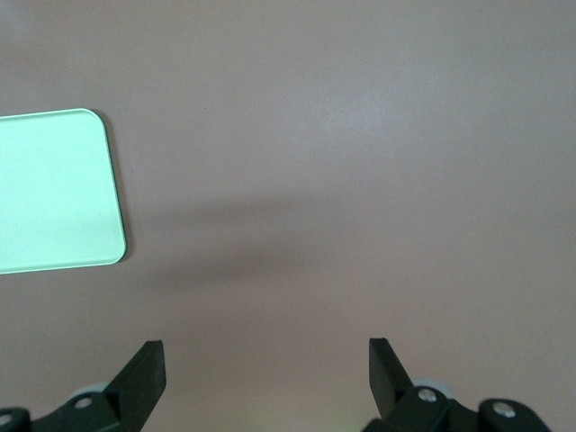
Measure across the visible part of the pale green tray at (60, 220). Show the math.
Real span ~ 26.6 cm
Edges: (49, 113), (63, 267)
Apparent span = sqrt((63 - 49)**2 + (267 - 113)**2) = 155 px
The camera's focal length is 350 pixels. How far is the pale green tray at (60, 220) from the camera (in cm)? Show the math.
Depth = focal length * real span / apparent span = 350 * 26.6 / 155 = 60.1 cm
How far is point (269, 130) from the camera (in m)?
0.57
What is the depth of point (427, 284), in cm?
60.8
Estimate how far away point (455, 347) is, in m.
0.63
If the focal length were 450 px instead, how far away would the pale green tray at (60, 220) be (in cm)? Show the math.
Depth = focal length * real span / apparent span = 450 * 26.6 / 155 = 77.2 cm
